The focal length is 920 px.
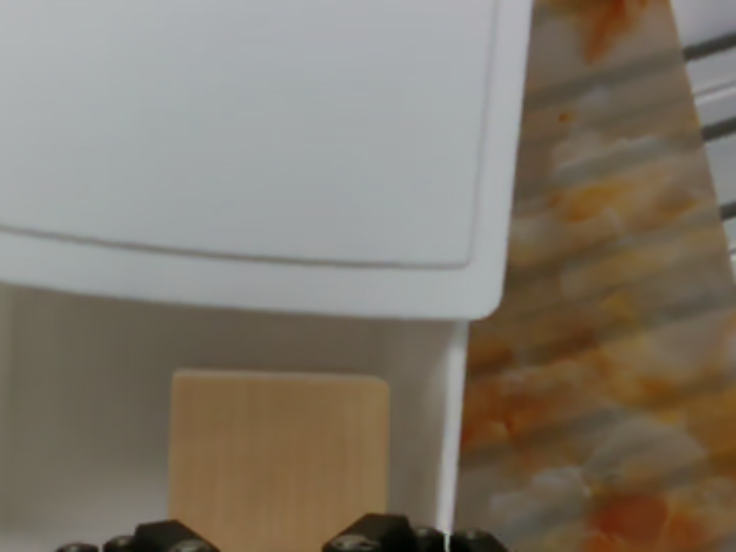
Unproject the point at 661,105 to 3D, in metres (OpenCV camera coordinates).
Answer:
(0.144, -0.084, 0.477)

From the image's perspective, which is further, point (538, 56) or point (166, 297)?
point (538, 56)

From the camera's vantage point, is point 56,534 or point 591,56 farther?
point 591,56

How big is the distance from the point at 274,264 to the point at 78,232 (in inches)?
2.09

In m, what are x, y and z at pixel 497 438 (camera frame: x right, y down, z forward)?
(0.064, 0.081, 0.467)

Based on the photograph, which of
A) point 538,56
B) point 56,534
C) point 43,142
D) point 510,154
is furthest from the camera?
point 538,56

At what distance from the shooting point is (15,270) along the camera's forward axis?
0.779ft

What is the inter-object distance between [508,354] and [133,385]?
194 millimetres

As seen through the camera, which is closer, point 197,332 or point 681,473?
point 197,332

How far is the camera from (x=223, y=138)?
24.5 centimetres

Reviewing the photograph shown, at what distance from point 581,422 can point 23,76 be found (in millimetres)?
333

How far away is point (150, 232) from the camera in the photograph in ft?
0.795

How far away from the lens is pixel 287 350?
370 millimetres

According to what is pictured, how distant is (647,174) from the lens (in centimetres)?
47.6

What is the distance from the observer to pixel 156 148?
0.793ft

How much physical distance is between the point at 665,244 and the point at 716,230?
2.7 cm

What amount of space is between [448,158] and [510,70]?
0.099 ft

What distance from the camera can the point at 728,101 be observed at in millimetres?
484

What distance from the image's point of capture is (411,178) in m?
0.253

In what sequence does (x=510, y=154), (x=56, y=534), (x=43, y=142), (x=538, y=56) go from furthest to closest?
(x=538, y=56) → (x=56, y=534) → (x=510, y=154) → (x=43, y=142)

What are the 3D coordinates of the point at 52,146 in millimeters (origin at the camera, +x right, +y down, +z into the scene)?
(-83, -34, 237)

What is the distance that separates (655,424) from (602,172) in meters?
0.129

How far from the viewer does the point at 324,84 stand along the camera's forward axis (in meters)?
0.249
